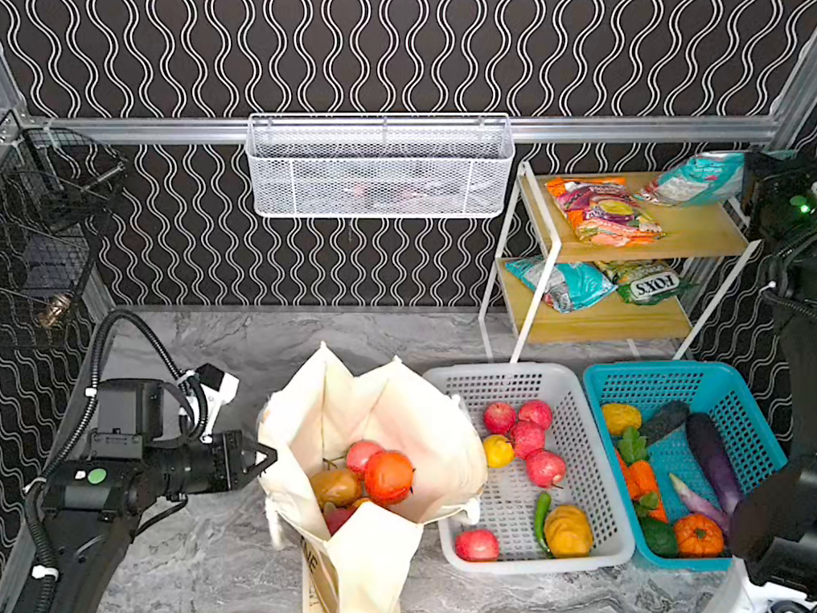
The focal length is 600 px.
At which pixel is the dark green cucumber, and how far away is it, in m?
(661, 421), 1.021 m
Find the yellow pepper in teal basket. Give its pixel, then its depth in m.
(618, 417), 1.005 m
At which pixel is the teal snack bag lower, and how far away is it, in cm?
(563, 287), 100.7 cm
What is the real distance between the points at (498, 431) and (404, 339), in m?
0.287
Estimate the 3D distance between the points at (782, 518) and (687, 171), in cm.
48.1
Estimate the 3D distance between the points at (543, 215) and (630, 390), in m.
0.375
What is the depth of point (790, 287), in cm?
61.0
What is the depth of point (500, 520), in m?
0.940
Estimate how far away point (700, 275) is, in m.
1.161
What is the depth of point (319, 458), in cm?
98.8
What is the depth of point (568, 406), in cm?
98.6
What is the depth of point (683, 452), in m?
1.020
